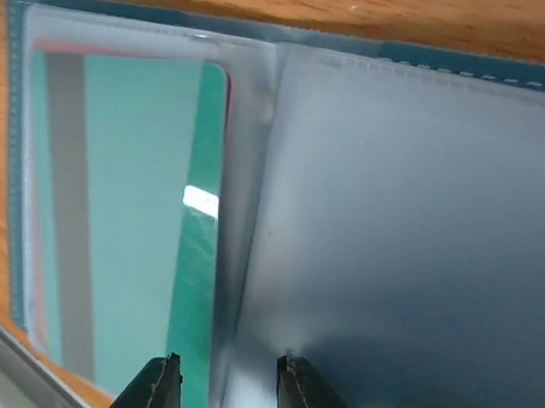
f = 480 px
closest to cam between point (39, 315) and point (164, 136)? point (164, 136)
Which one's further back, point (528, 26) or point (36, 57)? point (36, 57)
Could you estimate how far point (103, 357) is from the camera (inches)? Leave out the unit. 4.6
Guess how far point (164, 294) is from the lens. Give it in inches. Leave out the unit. 4.0
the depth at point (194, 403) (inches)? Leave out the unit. 4.2
